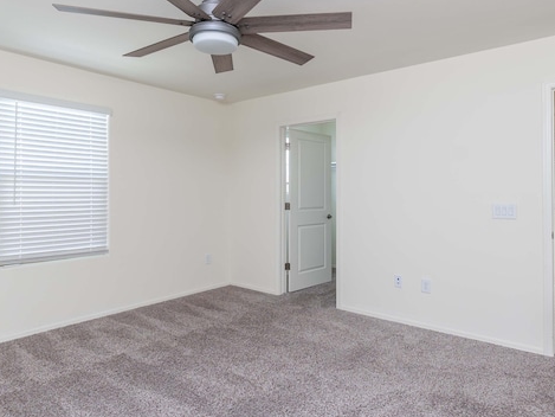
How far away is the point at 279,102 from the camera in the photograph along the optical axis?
4708mm

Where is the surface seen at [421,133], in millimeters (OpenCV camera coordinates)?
(1302, -675, 3518)

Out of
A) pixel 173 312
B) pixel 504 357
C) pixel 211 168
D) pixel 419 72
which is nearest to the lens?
pixel 504 357

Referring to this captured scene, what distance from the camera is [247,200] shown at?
511cm

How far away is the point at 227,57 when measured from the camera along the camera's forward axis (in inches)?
98.2

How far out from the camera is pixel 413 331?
345 centimetres

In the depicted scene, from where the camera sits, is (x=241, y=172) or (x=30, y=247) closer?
(x=30, y=247)

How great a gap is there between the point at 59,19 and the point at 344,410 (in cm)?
305

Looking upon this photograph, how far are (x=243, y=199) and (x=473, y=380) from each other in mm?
3410

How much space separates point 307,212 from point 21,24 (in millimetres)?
3302

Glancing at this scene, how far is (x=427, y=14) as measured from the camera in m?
2.52

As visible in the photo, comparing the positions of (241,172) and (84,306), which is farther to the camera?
(241,172)

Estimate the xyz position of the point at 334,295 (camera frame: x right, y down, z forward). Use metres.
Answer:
(0.68, 1.03, 4.67)

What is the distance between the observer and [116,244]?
4.24 meters

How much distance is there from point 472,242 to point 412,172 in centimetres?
82

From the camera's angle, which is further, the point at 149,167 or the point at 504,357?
the point at 149,167

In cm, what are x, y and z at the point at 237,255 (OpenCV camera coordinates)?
(-51, 61, 526)

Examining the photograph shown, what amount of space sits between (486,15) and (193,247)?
3793 mm

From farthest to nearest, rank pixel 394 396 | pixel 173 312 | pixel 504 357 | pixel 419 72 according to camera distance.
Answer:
pixel 173 312, pixel 419 72, pixel 504 357, pixel 394 396

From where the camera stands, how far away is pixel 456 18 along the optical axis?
2.56m

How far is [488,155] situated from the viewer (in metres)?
3.14

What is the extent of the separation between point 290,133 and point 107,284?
2592 mm

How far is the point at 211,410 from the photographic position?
2.28 meters
